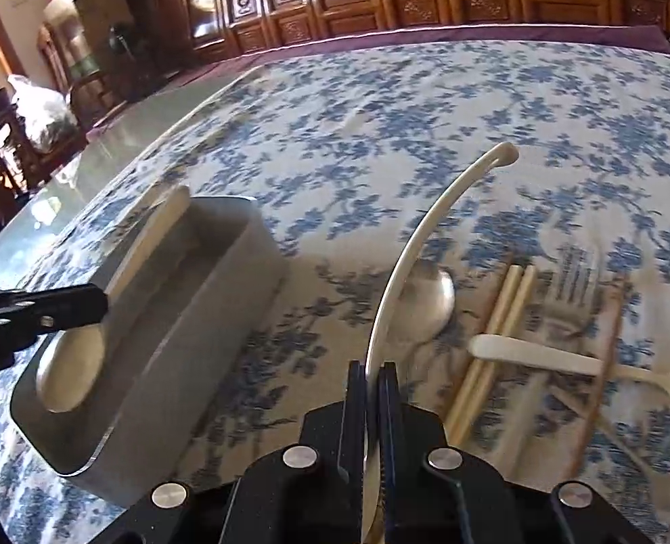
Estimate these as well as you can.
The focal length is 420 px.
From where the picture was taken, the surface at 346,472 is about 3 inches away.
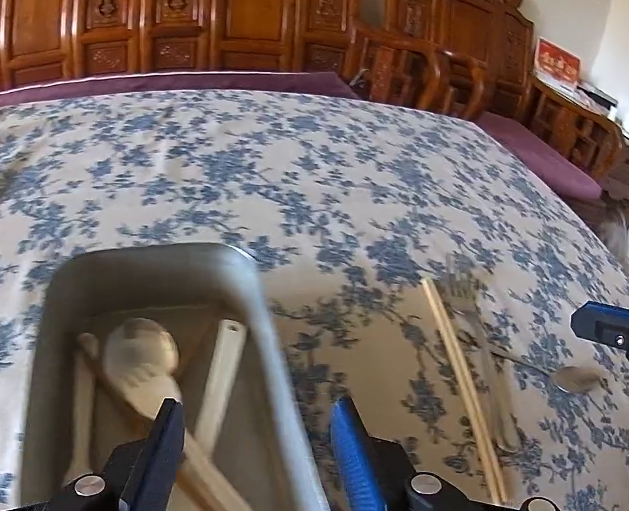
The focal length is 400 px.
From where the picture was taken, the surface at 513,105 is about 58 inches away.
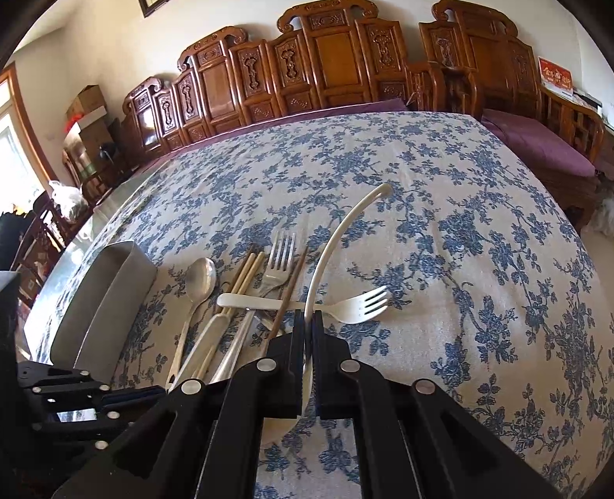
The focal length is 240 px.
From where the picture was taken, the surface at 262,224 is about 11 inches away.
